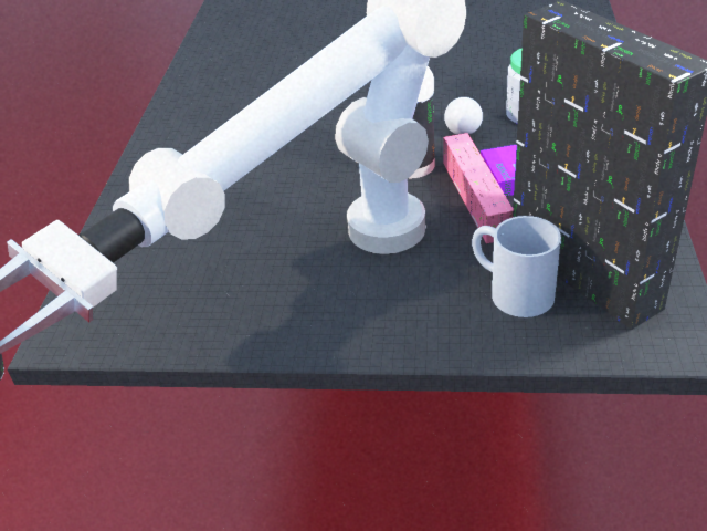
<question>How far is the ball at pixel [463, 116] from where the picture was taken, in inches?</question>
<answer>49.7 inches</answer>
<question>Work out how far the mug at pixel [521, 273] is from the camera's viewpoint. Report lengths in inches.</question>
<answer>37.4 inches</answer>
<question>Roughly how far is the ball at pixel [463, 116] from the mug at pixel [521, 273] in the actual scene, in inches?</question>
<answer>15.3 inches</answer>
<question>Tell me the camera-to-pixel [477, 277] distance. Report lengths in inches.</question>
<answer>41.4 inches</answer>
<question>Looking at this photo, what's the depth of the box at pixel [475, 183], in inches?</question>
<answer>44.3 inches</answer>
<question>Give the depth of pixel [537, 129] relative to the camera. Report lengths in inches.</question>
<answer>37.7 inches</answer>
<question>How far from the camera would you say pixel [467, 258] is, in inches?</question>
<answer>42.5 inches</answer>
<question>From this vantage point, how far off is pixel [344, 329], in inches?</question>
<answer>39.3 inches</answer>
